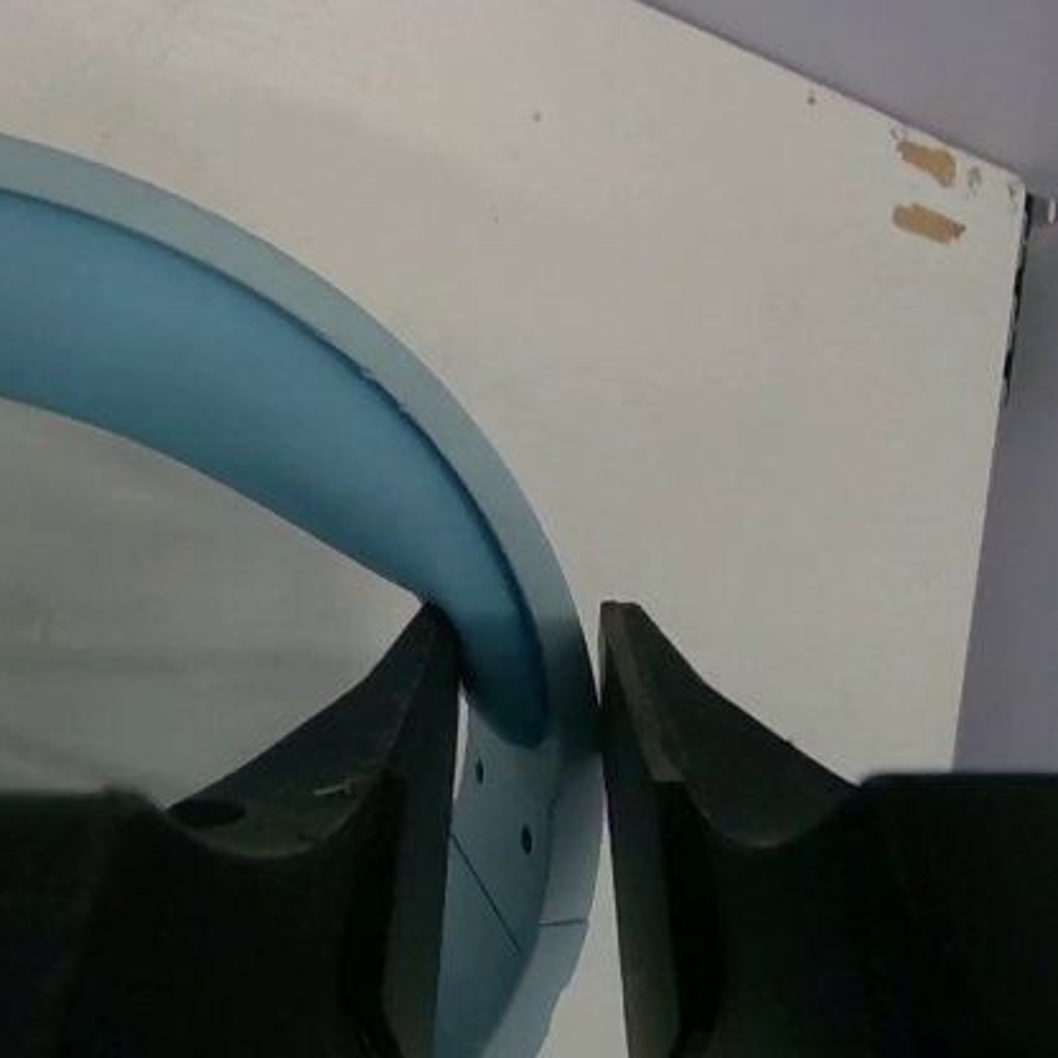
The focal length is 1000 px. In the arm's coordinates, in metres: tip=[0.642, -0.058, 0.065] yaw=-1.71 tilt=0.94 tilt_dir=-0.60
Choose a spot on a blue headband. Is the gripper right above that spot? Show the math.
Blue headband: pixel (189, 357)
Spot straight below the gripper: (518, 611)
Error right in the image ~ -0.048 m
Error up in the image ~ 0.036 m
Image right, in the arm's axes = (cos(yaw), sin(yaw)) = (cos(-1.71), sin(-1.71)) = (-0.139, -0.990)
Image up, in the arm's axes = (-sin(yaw), cos(yaw)) = (0.990, -0.139)
Move = error right * image right + error up * image up = -0.048 * (-0.139, -0.990) + 0.036 * (0.990, -0.139) = (0.042, 0.043) m
Goal = tip + move = (0.642, -0.058) + (0.042, 0.043) = (0.684, -0.015) m
Distance to move = sqrt(0.042**2 + 0.043**2) = 0.060 m
Lined up (within 0.02 m)? 0.060 >= 0.02, so no
